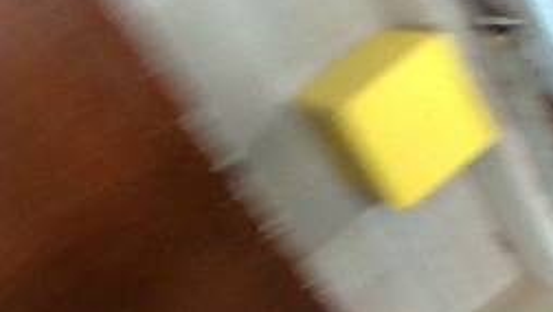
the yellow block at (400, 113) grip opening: 6.0 centimetres
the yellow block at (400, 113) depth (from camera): 32.6 centimetres
